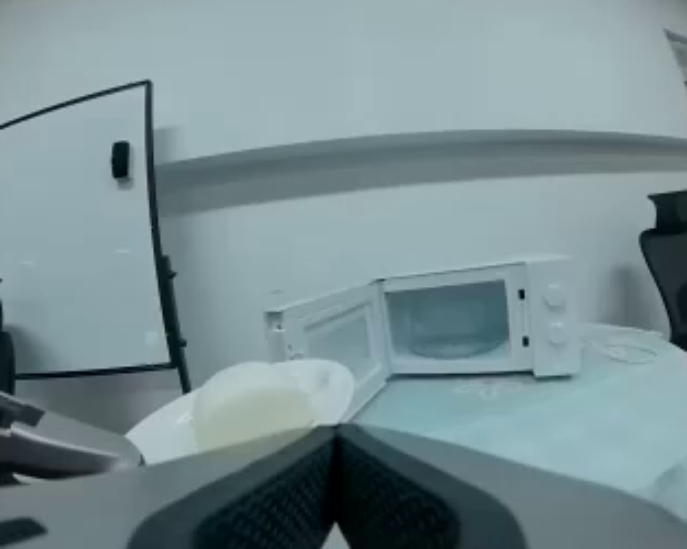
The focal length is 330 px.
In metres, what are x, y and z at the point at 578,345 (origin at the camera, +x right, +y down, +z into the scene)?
(0.479, 0.150, 0.596)

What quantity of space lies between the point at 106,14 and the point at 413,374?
1.76 metres

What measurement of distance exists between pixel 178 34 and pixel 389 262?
119.6cm

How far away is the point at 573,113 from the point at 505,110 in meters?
0.36

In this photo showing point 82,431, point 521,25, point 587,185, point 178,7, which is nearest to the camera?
point 82,431

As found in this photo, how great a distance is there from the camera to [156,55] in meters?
0.98

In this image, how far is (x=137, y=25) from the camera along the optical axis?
0.96 meters

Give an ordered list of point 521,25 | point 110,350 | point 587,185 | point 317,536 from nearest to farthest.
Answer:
point 317,536, point 110,350, point 521,25, point 587,185

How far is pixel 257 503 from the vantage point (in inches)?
2.76

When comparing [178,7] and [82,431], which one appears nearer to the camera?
[82,431]

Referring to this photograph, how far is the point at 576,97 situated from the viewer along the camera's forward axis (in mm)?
1153

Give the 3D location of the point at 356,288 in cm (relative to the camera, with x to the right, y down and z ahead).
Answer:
(2.8, 3.0, 69.8)

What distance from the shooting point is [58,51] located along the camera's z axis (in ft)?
3.06

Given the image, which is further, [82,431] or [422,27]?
[422,27]

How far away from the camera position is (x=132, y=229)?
86.6 centimetres

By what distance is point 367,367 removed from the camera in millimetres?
733

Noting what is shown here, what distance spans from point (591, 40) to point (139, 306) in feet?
7.18

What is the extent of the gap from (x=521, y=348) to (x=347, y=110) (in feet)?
2.97

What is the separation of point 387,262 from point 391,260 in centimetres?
1.9

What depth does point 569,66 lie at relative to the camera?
114.9 centimetres

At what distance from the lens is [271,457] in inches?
3.42

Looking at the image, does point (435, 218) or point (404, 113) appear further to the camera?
point (435, 218)

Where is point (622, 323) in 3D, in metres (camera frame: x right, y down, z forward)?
(1.376, 0.260, 1.365)
